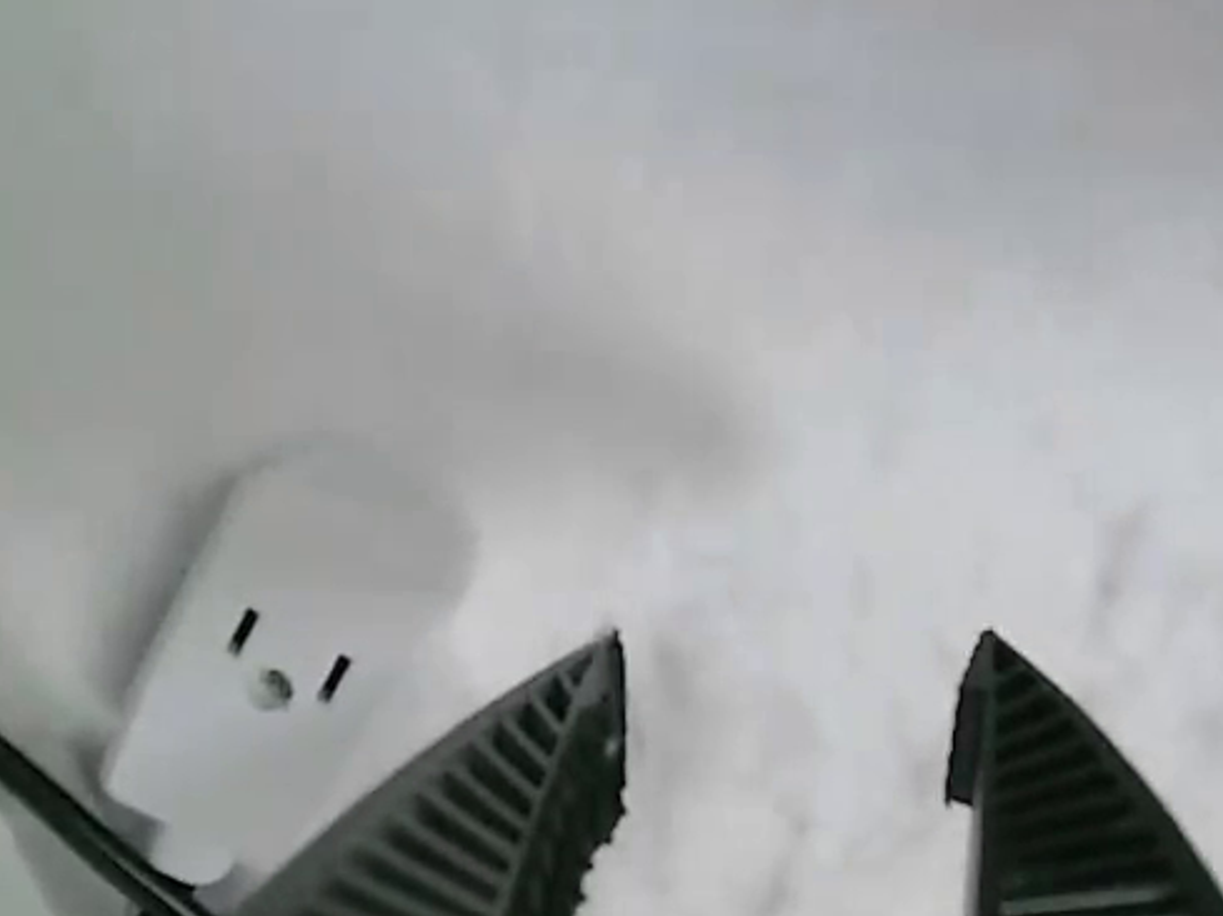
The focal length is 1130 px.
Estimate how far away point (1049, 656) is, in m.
0.153
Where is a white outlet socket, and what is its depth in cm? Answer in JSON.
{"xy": [281, 644], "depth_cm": 13.5}
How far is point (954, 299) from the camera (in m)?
0.139
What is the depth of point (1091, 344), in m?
0.141
